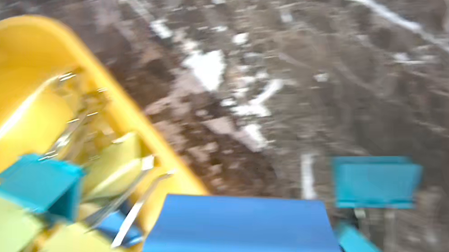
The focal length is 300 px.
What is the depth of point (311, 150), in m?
0.230
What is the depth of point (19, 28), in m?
0.198
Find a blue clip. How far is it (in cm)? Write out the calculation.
Pixel: (41, 185)
Endpoints: (32, 211), (46, 159)
Apparent size = sqrt((46 - 32)^2 + (211 - 159)^2) = 54 px
True size ≈ 3.2 cm
Distance from the camera = focal length * true size / apparent size = 300 * 3.2 / 54 = 17.8 cm
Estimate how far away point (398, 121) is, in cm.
22.8
